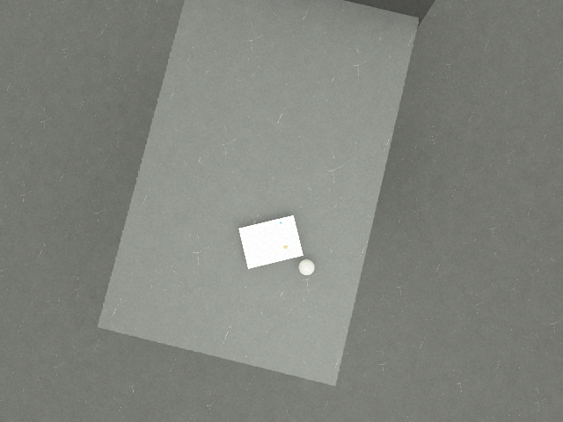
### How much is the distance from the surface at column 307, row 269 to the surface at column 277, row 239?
10.6 cm

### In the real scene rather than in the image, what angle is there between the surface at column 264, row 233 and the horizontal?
0°

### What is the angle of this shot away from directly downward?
4°

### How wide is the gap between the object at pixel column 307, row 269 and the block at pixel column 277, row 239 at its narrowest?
1.2 cm

